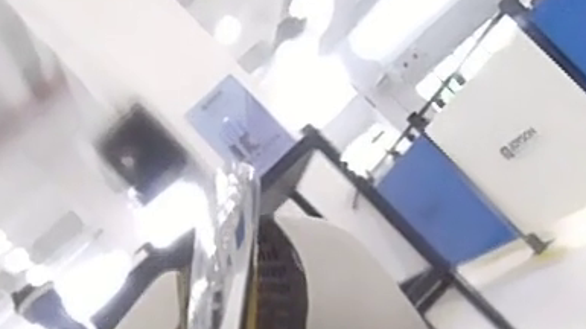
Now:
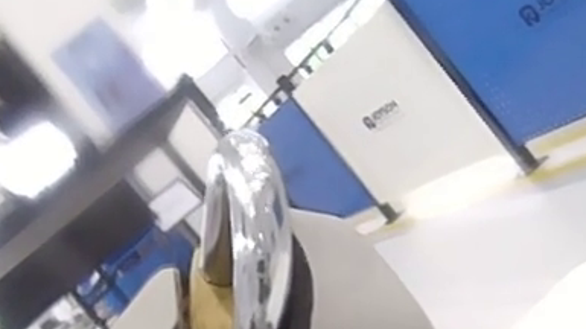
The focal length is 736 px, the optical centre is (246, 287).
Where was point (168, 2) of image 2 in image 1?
[294, 53]
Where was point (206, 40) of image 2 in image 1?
[335, 84]
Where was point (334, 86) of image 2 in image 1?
[468, 118]
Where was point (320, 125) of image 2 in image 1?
[455, 159]
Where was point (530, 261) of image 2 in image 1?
out of view
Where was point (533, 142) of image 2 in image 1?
out of view
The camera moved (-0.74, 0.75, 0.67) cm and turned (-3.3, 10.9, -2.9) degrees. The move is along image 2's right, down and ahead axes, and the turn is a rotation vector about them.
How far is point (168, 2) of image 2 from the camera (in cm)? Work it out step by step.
Same point in image 1: (294, 53)
Lens distortion: small
With the camera's turn undone = (294, 53) rotated by (3.3, -10.9, 2.9) degrees = (166, 3)
Disparity in x = 166 - 168 = -2 px, too small to triangulate
Depth ≈ 613.9 cm
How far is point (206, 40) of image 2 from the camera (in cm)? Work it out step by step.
Same point in image 1: (335, 84)
Lens distortion: small
With the camera's turn undone = (335, 84) rotated by (3.3, -10.9, 2.9) degrees = (206, 40)
Disparity in x = 206 - 206 = 0 px, too small to triangulate
Depth ≈ 610.2 cm
